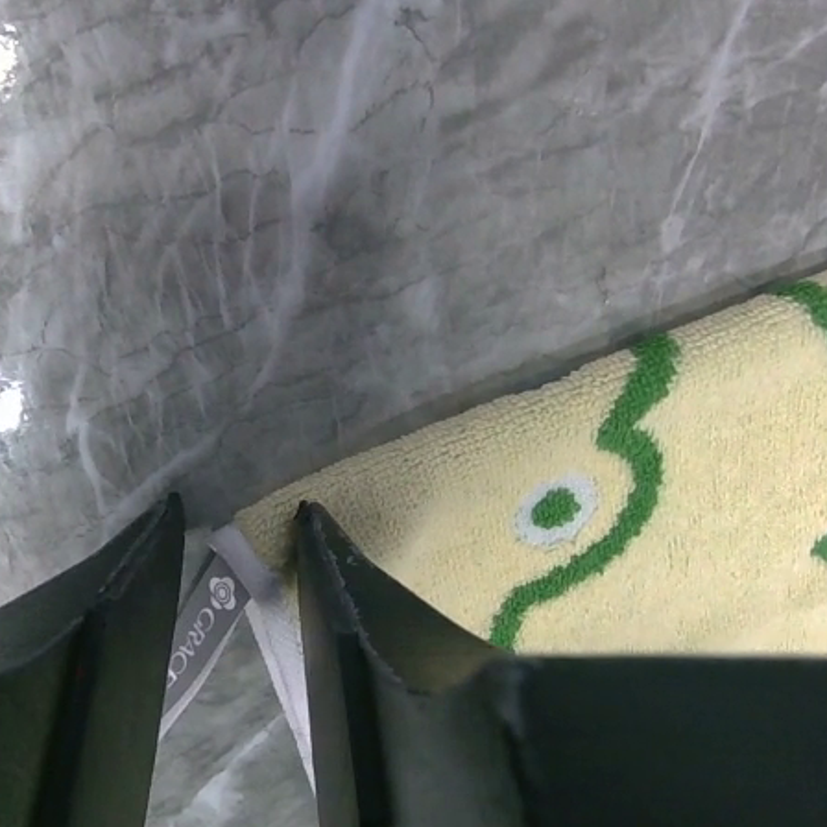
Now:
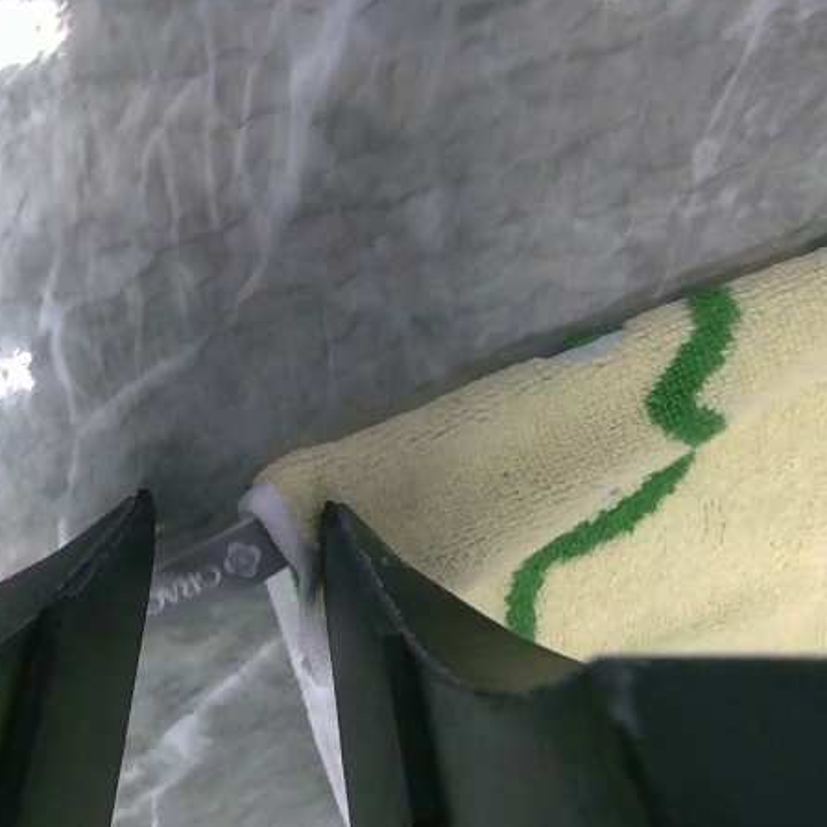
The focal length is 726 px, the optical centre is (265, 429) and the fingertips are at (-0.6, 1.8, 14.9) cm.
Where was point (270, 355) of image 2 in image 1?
[283, 437]
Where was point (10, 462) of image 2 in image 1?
[42, 554]
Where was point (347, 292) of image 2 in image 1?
[353, 375]
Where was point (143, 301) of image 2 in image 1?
[163, 399]
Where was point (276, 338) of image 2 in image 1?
[288, 422]
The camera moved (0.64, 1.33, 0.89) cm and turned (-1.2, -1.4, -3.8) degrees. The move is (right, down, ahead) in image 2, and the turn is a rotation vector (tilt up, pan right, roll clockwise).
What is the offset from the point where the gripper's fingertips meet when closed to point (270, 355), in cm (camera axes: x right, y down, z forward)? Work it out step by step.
Same point in image 1: (283, 437)
Lens distortion: small
Without the rotation = (283, 437) rotated by (1.2, 1.4, 3.8) degrees = (301, 424)
Disparity in y = 424 − 355 = 69 px
Pixels from centre = 424 − 429 = -5 px
Depth = (focal length × move down − pixels from centre × move ahead) ÷ disparity = (726 × 1.33 − (-5) × 0.89) ÷ 69 = (965.58 − (-4.45)) ÷ 69 = 970.03 ÷ 69 = 14.1 cm
Right of the camera = (x − centre x) × depth ÷ focal length = (270 − 265) × 14.1 ÷ 726 = 0.1 cm
Down from the camera = (y − centre y) × depth ÷ focal length = (355 − 429) × 14.1 ÷ 726 = -1.4 cm
From the fingertips = (right, down, depth) − fingertips = (0.1, -1.4, 14.1) − (-0.6, 1.8, 14.9) = (0.7, -3.2, -0.8) cm
Would the fingertips close on that exact spot? no
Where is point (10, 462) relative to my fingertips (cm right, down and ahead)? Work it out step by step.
Same point in image 1: (42, 554)
Lens distortion: small
Without the rotation = (42, 554) rotated by (1.2, 1.4, 3.8) degrees = (55, 523)
Disparity in y = 523 − 462 = 61 px
Pixels from centre = 523 − 429 = 94 px
Depth = (focal length × move down − pixels from centre × move ahead) ÷ disparity = (726 × 1.33 − 94 × 0.89) ÷ 61 = (965.58 − 83.66) ÷ 61 = 881.92 ÷ 61 = 14.5 cm
Right of the camera = (x − centre x) × depth ÷ focal length = (10 − 265) × 14.5 ÷ 726 = -5.1 cm
Down from the camera = (y − centre y) × depth ÷ focal length = (462 − 429) × 14.5 ÷ 726 = 0.7 cm
From the fingertips = (right, down, depth) − fingertips = (-5.1, 0.7, 14.5) − (-0.6, 1.8, 14.9) = (-4.5, -1.1, -0.4) cm
Would the fingertips close on that exact spot? maybe
